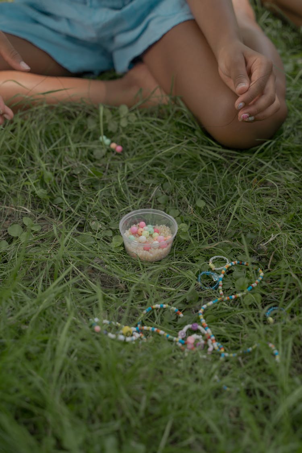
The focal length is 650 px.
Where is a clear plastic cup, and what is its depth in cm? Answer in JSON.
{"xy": [151, 247], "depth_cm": 82.2}
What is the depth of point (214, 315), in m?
0.770
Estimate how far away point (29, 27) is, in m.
0.998
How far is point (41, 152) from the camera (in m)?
0.965
